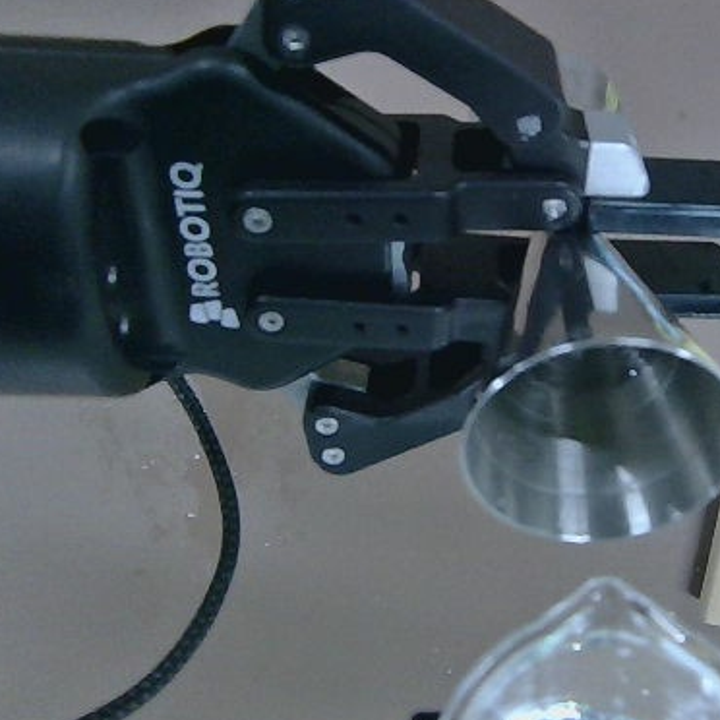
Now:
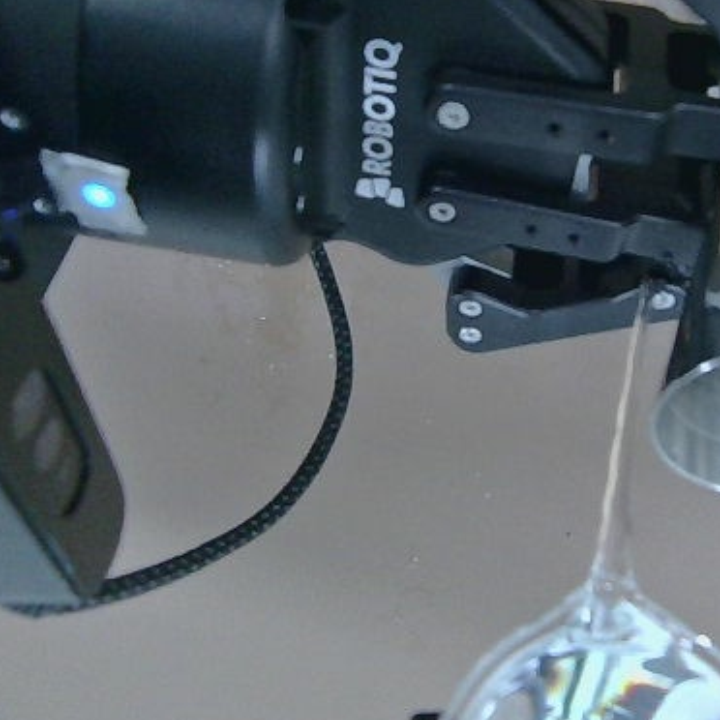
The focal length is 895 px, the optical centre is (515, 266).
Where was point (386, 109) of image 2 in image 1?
[201, 229]
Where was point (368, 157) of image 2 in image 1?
[195, 281]
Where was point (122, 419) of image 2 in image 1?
[59, 653]
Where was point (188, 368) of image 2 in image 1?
[123, 585]
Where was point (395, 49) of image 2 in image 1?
[197, 169]
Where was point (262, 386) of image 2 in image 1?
[200, 590]
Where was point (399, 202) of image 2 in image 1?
[234, 322]
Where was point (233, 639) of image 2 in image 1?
out of view
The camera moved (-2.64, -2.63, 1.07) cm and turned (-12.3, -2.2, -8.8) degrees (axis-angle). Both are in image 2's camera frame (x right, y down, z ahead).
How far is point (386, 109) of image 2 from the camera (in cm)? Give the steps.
Match in image 1: (201, 229)
Lens distortion: small
With the camera's turn undone = (201, 229) rotated by (12.3, 2.2, 8.8) degrees = (252, -13)
Disparity in x = 252 - 386 = -134 px
Pixels from centre = 252 - 515 = -263 px
Depth = (focal length * move right - pixels from centre * move ahead) / disparity = (895 * (-2.64) - (-263) * 1.07) / (-134) = (-2362.8 - (-281.41)) / (-134) = -2081.39 / (-134) = 15.5 cm
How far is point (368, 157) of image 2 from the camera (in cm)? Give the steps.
Match in image 1: (195, 281)
Lens distortion: small
With the camera's turn undone = (195, 281) rotated by (12.3, 2.2, 8.8) degrees = (242, 41)
Disparity in x = 242 - 368 = -126 px
Pixels from centre = 242 - 515 = -273 px
Depth = (focal length * move right - pixels from centre * move ahead) / disparity = (895 * (-2.64) - (-273) * 1.07) / (-126) = (-2362.8 - (-292.11)) / (-126) = -2070.69 / (-126) = 16.4 cm
